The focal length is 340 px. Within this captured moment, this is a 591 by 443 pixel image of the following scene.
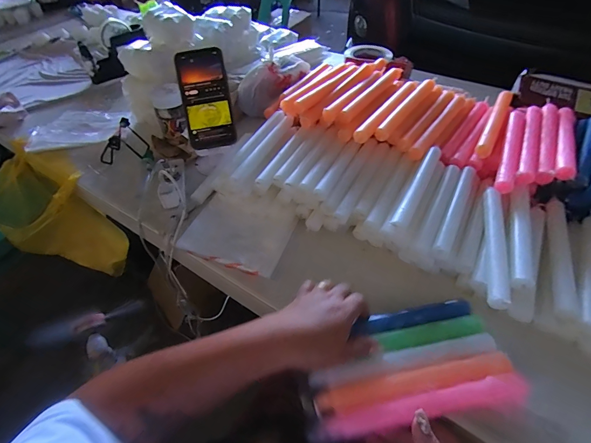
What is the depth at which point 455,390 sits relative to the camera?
351 millimetres

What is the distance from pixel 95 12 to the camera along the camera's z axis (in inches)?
56.51

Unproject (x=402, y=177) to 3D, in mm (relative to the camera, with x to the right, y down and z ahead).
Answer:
(166, -70, 537)

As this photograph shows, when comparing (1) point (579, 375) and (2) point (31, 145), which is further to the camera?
(2) point (31, 145)

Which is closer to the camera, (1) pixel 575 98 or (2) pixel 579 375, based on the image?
(2) pixel 579 375

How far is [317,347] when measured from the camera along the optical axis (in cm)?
33.3

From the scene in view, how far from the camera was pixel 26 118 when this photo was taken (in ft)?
2.714

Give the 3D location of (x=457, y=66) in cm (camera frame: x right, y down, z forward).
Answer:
(58.3, -56.3, 125.6)

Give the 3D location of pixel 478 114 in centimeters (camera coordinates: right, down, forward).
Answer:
(34.7, -20.5, 66.4)

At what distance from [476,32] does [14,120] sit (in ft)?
4.703

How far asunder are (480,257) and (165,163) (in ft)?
1.623

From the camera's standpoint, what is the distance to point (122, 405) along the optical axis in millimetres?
290

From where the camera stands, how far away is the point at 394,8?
124.5cm

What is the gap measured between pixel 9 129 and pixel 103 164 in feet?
1.262

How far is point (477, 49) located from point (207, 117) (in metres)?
1.102

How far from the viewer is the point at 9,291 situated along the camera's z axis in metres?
1.093

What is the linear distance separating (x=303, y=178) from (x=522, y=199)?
1.035 ft

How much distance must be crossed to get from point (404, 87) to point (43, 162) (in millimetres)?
775

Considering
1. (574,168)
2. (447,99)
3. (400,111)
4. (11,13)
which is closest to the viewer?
(574,168)

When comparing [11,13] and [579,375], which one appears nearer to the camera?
[579,375]

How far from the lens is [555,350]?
405mm

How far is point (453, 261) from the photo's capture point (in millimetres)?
448

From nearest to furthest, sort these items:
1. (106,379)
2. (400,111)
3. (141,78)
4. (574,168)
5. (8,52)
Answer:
(106,379)
(574,168)
(400,111)
(141,78)
(8,52)
